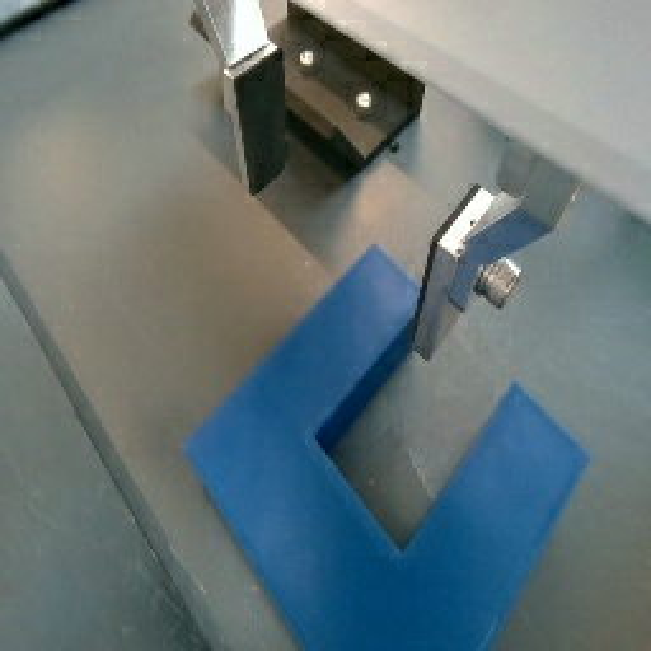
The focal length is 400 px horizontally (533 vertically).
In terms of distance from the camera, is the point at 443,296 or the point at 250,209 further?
the point at 250,209

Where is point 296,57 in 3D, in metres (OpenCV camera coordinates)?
(-0.015, -0.138, 0.272)

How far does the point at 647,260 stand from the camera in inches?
8.12

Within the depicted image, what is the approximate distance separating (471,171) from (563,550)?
15.8 cm

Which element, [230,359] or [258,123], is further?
[230,359]

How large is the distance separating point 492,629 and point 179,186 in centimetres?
21.7

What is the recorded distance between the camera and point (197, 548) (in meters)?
0.152

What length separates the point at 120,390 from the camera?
179 mm

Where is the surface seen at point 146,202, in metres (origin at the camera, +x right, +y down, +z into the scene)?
(-0.099, -0.053, 0.227)

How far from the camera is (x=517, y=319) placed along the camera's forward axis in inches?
7.57

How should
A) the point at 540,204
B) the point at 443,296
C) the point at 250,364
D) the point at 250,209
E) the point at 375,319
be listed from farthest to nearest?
the point at 250,209, the point at 250,364, the point at 375,319, the point at 443,296, the point at 540,204

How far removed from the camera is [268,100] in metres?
0.156

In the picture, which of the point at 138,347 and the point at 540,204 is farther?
the point at 138,347

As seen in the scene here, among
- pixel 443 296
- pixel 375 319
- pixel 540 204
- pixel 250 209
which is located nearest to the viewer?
pixel 540 204

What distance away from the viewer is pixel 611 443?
0.166 metres

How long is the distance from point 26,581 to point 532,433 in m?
0.165

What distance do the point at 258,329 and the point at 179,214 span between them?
0.076 metres

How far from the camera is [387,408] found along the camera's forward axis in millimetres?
174

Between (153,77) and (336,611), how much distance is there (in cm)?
28.0

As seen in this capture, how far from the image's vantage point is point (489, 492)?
13.0cm

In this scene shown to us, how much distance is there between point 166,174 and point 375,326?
155mm

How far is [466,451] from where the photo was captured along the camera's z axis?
16.6 cm

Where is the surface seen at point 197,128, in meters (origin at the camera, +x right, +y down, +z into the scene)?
(-0.078, -0.095, 0.253)
